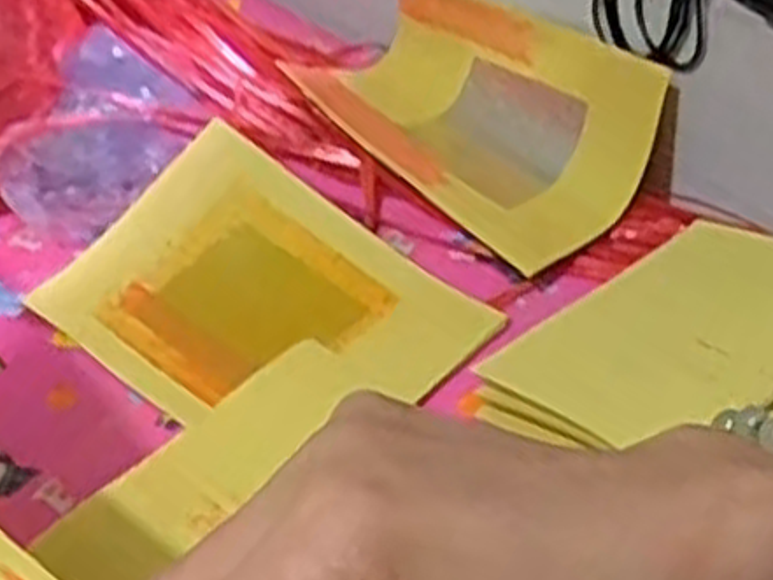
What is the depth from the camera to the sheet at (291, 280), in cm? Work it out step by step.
Edges: (28, 298), (503, 323)
Actual size across the view ≈ 27.3 cm
Size in pixels = √((503 − 28)² + (323 − 298)²) = 476 px
Focal length ≈ 1230 px
Distance from the camera = focal length × actual size ÷ size in pixels = 1230 × 27.3 ÷ 476 = 70.5 cm
